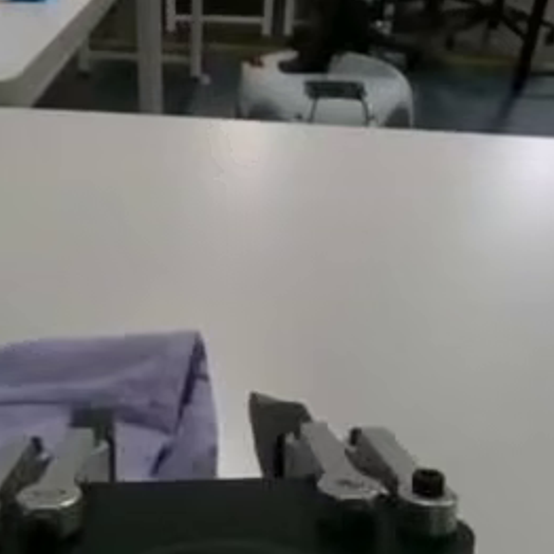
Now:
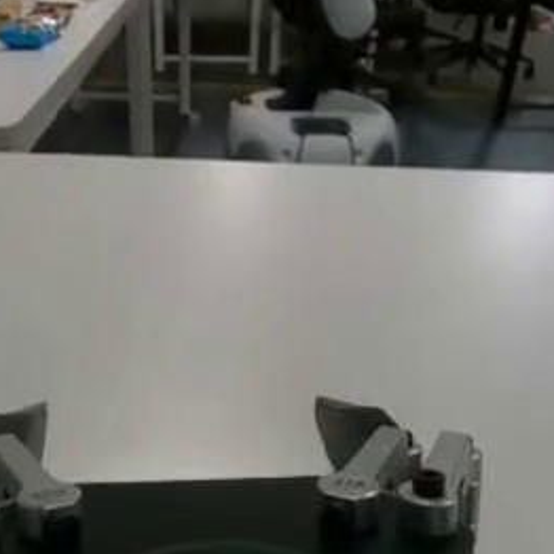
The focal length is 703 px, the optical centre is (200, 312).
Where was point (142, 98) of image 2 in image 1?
[151, 58]
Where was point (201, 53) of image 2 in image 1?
[214, 13]
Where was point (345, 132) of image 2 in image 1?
[360, 96]
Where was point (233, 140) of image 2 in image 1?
[244, 103]
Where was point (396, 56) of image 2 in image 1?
[414, 18]
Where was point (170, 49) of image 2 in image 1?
[181, 8]
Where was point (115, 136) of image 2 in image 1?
[123, 97]
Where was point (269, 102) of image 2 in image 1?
[282, 64]
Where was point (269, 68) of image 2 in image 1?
[283, 30]
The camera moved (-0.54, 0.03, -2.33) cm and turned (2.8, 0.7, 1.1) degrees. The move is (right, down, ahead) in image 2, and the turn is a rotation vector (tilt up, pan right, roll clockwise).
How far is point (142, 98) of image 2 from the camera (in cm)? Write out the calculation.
Same point in image 1: (151, 58)
Lens distortion: small
Corrected for the turn = (151, 58) rotated by (-2.8, -0.7, -1.1) degrees = (139, 97)
Disparity in x = 139 - 142 = -3 px, too small to triangulate
Estimated depth ≈ 185.0 cm
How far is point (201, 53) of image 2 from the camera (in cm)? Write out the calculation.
Same point in image 1: (214, 13)
Lens distortion: small
Corrected for the turn = (214, 13) rotated by (-2.8, -0.7, -1.1) degrees = (200, 53)
Disparity in x = 200 - 201 = -1 px, too small to triangulate
Estimated depth ≈ 371.8 cm
